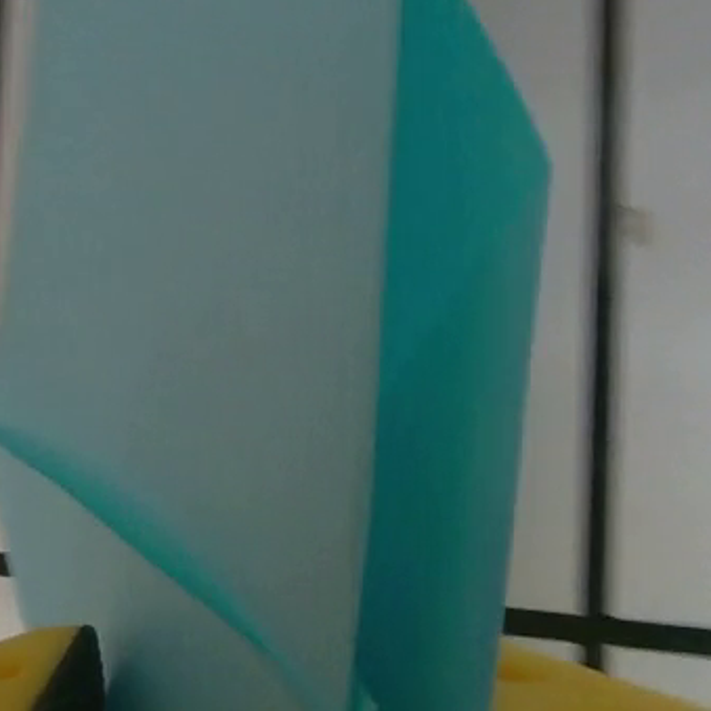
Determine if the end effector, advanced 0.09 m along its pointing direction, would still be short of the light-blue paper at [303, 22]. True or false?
false

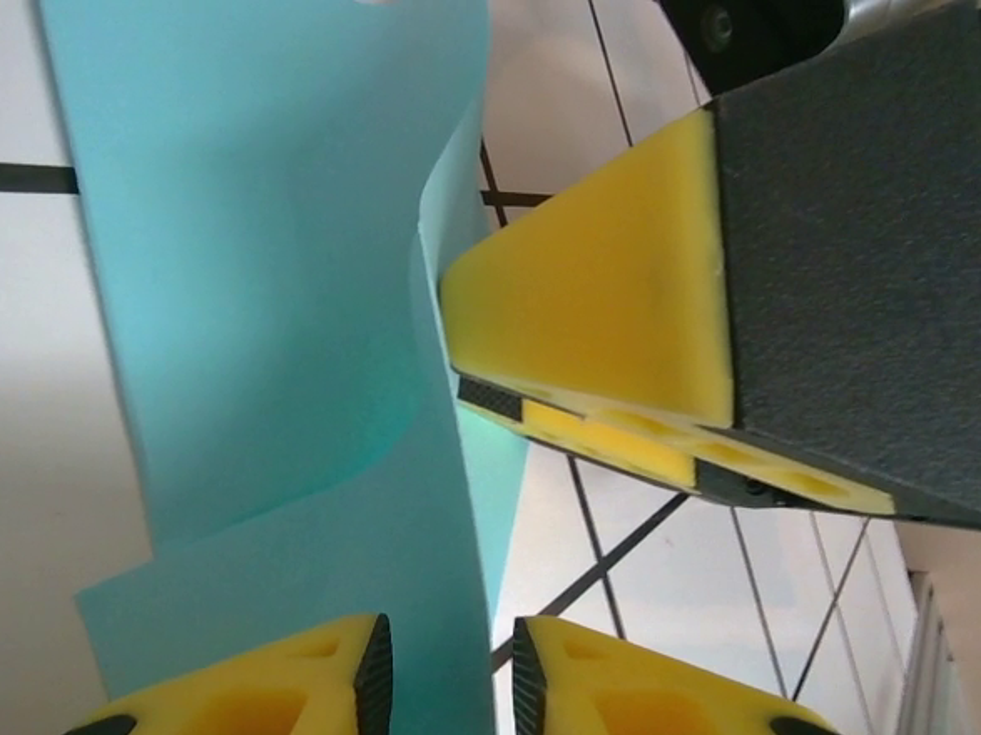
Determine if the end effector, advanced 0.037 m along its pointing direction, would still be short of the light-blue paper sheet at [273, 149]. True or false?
true

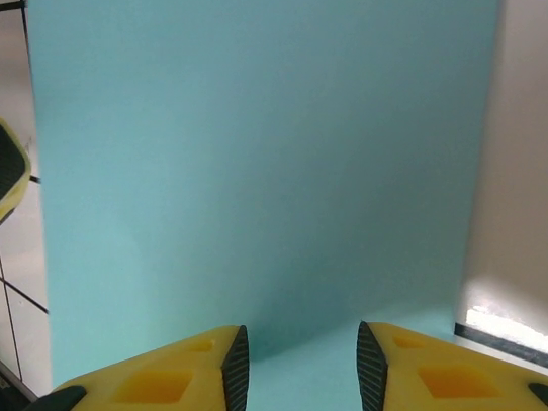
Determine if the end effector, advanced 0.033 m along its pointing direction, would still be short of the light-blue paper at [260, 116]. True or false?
true

